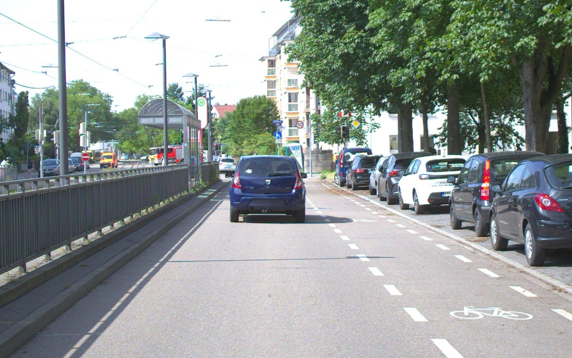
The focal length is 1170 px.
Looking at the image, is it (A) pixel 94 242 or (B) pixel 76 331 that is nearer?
(B) pixel 76 331

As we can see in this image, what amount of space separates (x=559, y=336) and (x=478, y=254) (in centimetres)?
783

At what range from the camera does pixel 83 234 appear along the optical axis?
50.3ft

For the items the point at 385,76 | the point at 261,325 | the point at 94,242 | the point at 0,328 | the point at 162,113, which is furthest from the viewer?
the point at 385,76

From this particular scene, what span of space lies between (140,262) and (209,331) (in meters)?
6.26

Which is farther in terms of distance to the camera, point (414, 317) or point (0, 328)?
point (414, 317)

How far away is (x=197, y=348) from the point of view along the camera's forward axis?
925cm

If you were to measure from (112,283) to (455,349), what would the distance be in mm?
5357

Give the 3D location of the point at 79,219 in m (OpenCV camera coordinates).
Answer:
(-2.65, 0.51, 15.00)

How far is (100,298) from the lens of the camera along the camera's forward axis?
12.1 m

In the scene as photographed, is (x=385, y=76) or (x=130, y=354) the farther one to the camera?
(x=385, y=76)

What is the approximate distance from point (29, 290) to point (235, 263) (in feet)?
17.8

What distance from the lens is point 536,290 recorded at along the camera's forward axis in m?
13.5

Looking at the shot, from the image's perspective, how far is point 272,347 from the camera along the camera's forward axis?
30.6 feet

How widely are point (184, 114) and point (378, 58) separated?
32.0 feet

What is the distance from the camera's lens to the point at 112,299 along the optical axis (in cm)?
1204

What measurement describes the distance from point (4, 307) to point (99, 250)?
18.2ft

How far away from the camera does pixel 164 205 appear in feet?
85.7

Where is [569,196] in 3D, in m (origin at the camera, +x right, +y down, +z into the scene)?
(3.72, 0.22, 15.33)

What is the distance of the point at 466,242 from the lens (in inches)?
793

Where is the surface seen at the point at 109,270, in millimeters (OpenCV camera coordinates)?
(-2093, 1074, 13856)

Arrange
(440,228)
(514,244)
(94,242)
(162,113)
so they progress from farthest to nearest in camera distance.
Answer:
1. (162,113)
2. (440,228)
3. (514,244)
4. (94,242)

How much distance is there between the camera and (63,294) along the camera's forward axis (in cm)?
1149
